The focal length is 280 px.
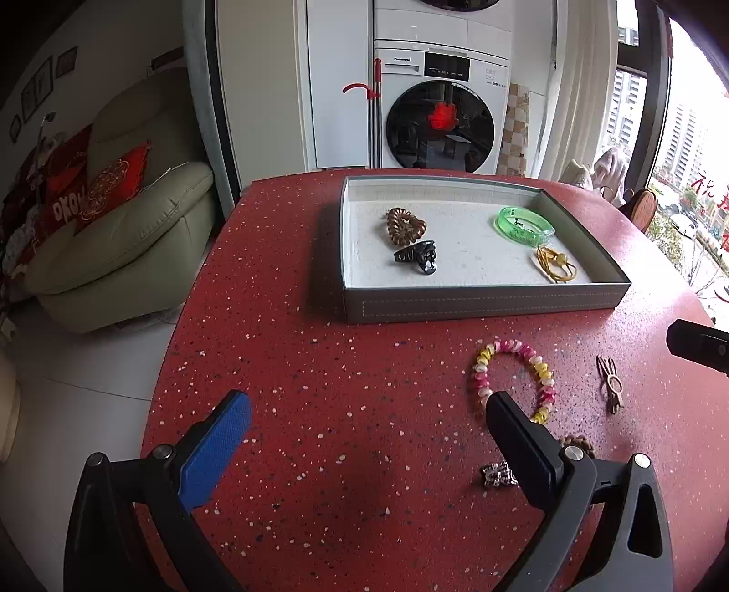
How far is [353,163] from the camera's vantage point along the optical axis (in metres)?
1.166

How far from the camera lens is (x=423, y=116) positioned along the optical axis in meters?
0.967

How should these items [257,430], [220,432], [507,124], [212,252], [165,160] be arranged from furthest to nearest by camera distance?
[507,124], [165,160], [212,252], [257,430], [220,432]

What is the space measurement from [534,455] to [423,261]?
0.637 ft

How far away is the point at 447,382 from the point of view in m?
0.177

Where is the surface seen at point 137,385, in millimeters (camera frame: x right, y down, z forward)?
(-836, 269, 745)

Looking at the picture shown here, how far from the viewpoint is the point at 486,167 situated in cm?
114.3

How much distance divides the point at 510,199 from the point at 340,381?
1.150 ft

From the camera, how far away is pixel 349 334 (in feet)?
0.679

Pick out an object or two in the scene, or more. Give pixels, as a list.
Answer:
- clip [610, 385]

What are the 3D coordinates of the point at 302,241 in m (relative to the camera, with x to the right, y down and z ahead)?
(-0.070, -0.077, 0.293)

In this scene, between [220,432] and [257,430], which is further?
[257,430]

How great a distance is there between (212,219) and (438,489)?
3.743 ft

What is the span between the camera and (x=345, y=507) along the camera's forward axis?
126 millimetres

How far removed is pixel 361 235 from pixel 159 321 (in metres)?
1.079

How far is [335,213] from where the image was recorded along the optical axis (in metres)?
0.334

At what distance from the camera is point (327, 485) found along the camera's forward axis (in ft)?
0.443
